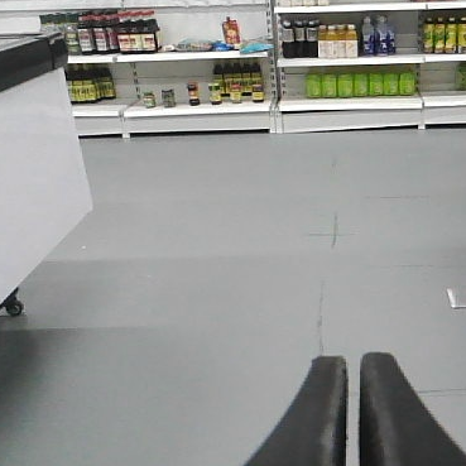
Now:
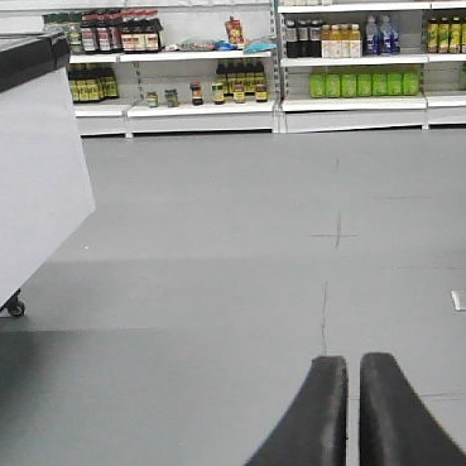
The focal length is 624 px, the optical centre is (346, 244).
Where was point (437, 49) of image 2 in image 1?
[433, 50]
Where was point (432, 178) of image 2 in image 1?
[428, 178]
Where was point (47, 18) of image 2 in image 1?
[44, 18]
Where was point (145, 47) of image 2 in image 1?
[142, 47]
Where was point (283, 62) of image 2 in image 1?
[280, 62]
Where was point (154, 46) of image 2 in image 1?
[151, 46]
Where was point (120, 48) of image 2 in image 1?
[117, 49]
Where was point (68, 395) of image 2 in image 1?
[67, 393]
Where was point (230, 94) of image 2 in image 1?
[227, 94]
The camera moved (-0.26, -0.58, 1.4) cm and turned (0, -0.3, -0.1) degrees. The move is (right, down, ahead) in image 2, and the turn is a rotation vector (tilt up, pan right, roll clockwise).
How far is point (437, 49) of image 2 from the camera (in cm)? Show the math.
Same point in image 1: (433, 50)
Lens distortion: small
Without the rotation = (433, 50) rotated by (0, 0.3, 0.1) degrees = (437, 50)
Parallax in y = 50 - 49 = 1 px, too small to triangulate
Depth by eye ~ 390.7 cm
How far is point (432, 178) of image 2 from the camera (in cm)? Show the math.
Same point in image 1: (428, 178)
Lens distortion: small
Without the rotation = (428, 178) rotated by (0, 0.3, 0.1) degrees = (431, 178)
Parallax in x = 431 - 432 = -1 px, too small to triangulate
Depth by eye ~ 309.4 cm
